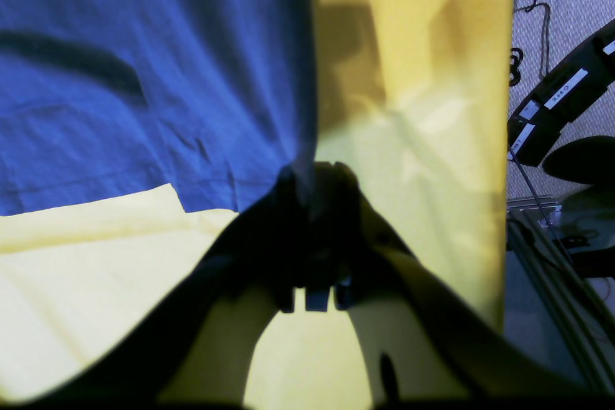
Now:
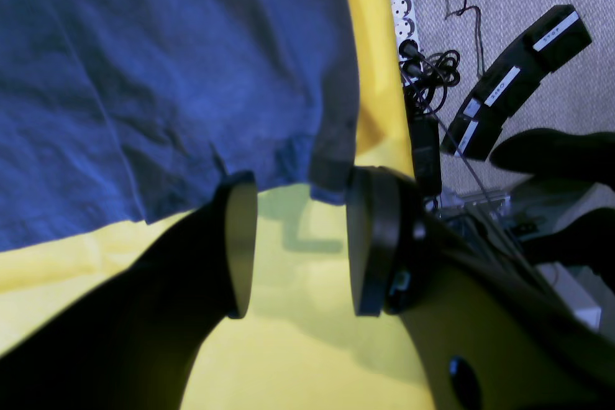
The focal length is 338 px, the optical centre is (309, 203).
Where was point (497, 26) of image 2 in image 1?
[567, 25]
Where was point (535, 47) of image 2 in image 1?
[605, 50]
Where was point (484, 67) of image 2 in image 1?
[548, 68]
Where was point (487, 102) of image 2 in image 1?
[547, 104]
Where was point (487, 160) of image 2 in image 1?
[539, 166]
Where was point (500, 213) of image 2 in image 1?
[549, 222]
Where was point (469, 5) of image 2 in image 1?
[539, 2]
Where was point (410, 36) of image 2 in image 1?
hidden
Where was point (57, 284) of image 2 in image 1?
[146, 239]
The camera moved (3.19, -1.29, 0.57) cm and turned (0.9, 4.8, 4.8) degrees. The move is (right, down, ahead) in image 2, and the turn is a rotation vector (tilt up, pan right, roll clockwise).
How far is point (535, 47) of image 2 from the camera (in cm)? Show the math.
Match in image 1: (605, 50)
Lens distortion: small
With the camera's turn undone = (605, 50) rotated by (-0.9, -4.8, -4.8) degrees = (544, 44)
Disparity in x = 544 - 535 = 9 px, too small to triangulate
Depth by eye ≈ 76.5 cm
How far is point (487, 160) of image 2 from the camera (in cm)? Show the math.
Match in image 1: (539, 166)
Lens distortion: small
With the camera's turn undone = (539, 166) rotated by (-0.9, -4.8, -4.8) degrees = (496, 156)
Disparity in x = 496 - 487 = 9 px, too small to triangulate
Depth by eye ≈ 95.0 cm
